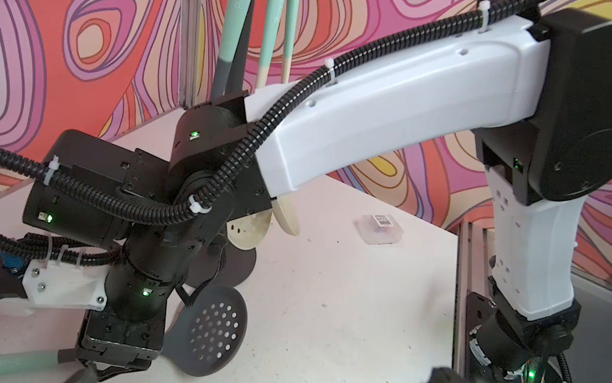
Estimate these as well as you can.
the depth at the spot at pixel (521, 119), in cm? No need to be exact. Close to 26 centimeters.
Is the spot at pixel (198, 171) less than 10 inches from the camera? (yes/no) Yes.
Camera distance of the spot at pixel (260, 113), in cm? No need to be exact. Estimated at 22 centimeters.
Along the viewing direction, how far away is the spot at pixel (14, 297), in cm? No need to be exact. Approximately 25 centimeters.
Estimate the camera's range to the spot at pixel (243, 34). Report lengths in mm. It's about 327 millimeters away.
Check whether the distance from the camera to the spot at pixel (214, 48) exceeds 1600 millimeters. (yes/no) No.
